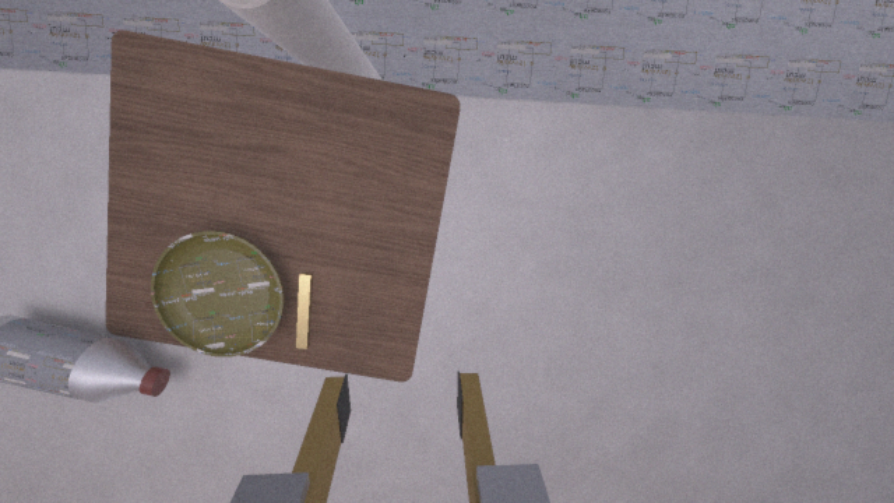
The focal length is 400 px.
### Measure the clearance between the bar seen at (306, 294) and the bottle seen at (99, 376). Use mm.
141

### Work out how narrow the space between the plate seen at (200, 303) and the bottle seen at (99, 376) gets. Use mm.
31

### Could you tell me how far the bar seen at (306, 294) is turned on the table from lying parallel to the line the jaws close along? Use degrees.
83

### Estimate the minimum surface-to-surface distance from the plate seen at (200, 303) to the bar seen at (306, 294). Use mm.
15

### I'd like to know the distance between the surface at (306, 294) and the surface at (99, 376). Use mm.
220

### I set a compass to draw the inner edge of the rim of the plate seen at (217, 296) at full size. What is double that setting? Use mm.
138

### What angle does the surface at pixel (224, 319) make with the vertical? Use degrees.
90

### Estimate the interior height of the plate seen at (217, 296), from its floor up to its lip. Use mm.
16

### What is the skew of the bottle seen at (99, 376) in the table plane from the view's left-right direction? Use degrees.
15

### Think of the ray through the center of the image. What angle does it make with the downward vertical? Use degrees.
11

